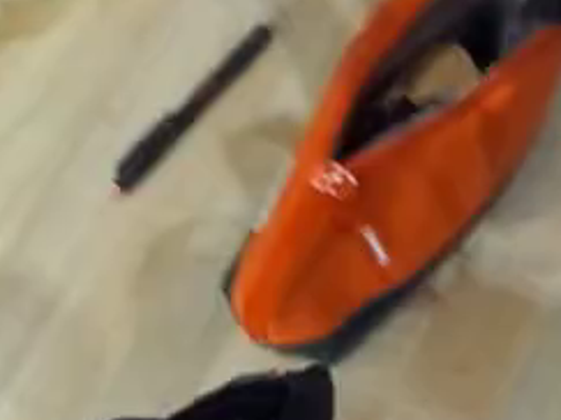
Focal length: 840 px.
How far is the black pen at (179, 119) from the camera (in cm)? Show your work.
Physical span ≈ 12.9 cm
Edges: (115, 184), (272, 27)
Span in the image = sqrt((272 - 115)^2 + (184 - 27)^2) = 222 px
Depth = focal length * physical span / span in the image = 840 * 12.9 / 222 = 48.8 cm
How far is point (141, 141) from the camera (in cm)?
46.7
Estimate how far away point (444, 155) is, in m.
0.375
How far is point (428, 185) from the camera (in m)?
0.379
